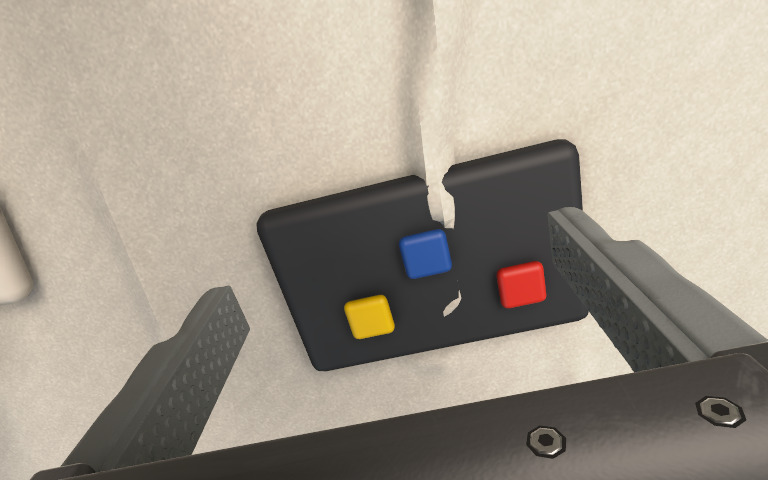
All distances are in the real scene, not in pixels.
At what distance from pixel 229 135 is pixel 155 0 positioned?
86 millimetres

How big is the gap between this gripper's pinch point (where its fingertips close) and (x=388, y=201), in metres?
0.136

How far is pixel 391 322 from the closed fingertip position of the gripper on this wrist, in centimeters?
16.8

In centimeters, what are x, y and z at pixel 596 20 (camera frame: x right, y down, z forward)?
(12.8, -13.2, 26.2)

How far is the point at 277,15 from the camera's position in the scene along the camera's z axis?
0.261 m

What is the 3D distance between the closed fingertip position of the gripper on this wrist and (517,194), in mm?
159

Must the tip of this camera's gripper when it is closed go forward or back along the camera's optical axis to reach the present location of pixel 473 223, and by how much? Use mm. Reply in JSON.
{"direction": "forward", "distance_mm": 137}

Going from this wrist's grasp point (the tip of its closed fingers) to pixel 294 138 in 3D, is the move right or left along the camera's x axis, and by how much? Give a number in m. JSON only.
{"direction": "left", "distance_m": 0.062}

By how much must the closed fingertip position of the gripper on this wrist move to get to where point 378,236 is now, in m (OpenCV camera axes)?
(-0.006, -0.014, 0.141)

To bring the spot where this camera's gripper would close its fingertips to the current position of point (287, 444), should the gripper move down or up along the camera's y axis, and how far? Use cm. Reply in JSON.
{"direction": "down", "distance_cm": 1.8}

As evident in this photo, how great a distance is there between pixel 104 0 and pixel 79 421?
1.187 feet

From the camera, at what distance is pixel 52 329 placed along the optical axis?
14.12 inches

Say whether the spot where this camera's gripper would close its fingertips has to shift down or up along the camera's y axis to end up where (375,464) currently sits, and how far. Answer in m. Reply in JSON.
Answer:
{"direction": "down", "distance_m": 0.018}

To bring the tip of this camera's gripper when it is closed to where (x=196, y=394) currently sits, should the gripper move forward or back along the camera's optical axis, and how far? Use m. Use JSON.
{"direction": "back", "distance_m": 0.032}

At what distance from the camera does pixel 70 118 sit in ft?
0.936

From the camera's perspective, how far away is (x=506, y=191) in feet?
0.918

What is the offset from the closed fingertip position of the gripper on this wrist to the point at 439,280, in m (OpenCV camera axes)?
(0.038, 0.017, 0.155)

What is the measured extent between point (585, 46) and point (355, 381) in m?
0.308

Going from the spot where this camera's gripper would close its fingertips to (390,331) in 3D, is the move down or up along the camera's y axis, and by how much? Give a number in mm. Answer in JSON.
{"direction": "down", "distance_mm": 55}

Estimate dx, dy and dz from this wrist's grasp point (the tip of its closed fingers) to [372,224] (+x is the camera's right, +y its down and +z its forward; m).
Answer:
(-0.010, -0.022, 0.138)
